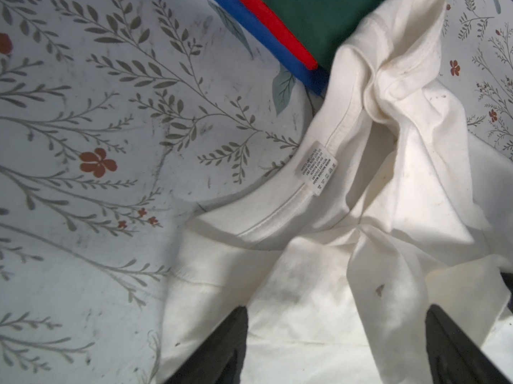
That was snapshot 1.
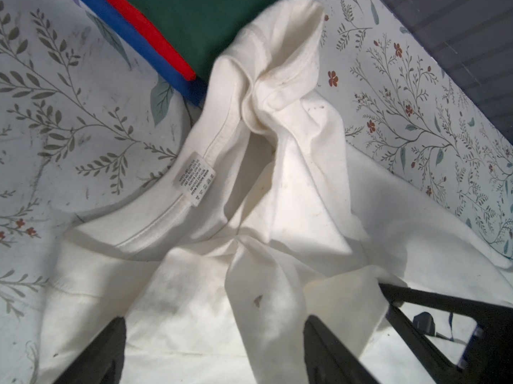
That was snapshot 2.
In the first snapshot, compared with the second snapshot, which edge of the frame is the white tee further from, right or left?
left
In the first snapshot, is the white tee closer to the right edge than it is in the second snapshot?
yes
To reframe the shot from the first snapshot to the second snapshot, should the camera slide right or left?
right
